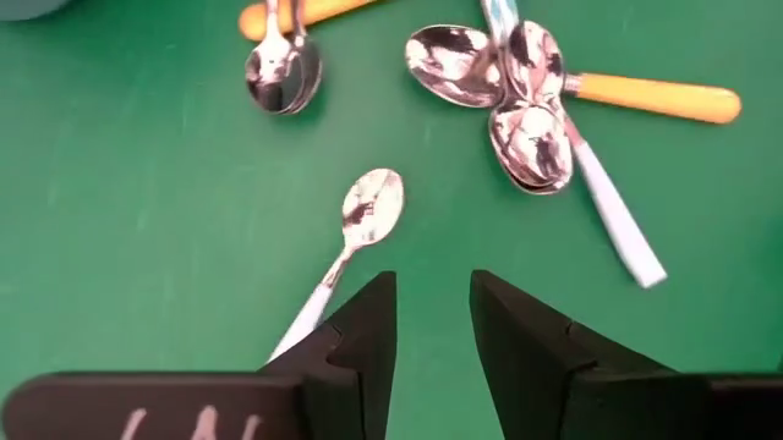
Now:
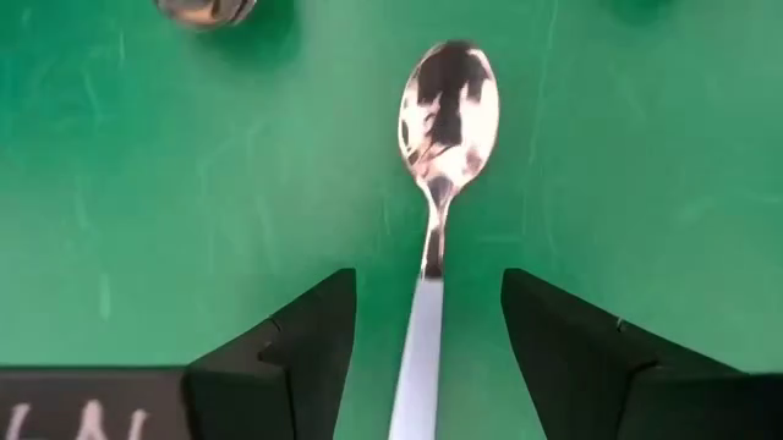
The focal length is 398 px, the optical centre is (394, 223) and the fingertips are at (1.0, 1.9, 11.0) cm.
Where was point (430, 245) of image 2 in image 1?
[335, 268]
